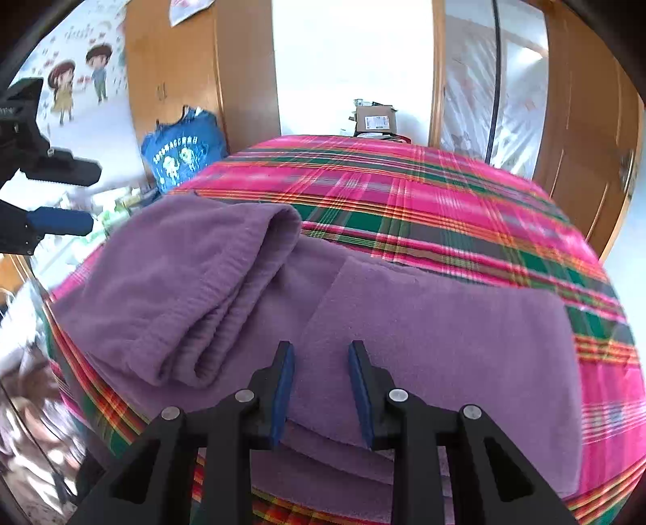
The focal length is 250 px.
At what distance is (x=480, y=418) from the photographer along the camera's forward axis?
6.0 cm

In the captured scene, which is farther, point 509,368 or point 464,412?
point 509,368

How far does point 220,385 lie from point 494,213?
37.9 centimetres

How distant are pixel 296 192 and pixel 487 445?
32.9 centimetres

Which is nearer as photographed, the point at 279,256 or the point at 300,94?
the point at 279,256

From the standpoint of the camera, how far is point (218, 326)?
137 mm

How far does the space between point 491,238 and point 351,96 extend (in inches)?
54.29

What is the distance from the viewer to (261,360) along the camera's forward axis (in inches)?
5.20

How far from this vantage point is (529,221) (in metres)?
0.27

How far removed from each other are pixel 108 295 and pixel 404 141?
1407 millimetres

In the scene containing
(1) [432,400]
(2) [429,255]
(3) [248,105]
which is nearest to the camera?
(1) [432,400]

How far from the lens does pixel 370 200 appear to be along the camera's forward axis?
0.29 meters

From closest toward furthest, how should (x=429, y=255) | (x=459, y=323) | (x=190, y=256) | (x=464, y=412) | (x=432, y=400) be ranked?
(x=464, y=412) < (x=432, y=400) < (x=459, y=323) < (x=190, y=256) < (x=429, y=255)

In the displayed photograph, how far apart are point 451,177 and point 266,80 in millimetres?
1368

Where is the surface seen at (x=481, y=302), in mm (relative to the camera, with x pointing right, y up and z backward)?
(103, -12, -135)

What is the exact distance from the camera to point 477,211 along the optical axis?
28.1 centimetres

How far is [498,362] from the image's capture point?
10.9 cm

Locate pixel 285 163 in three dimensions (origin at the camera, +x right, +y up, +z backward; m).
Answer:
(-0.066, 0.225, -0.423)

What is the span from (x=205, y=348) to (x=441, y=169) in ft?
1.61

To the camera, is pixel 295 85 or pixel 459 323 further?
pixel 295 85

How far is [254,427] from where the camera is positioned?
0.222 ft

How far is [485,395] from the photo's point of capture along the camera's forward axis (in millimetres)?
99

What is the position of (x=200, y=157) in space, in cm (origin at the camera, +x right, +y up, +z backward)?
(-41.8, 44.0, -71.0)
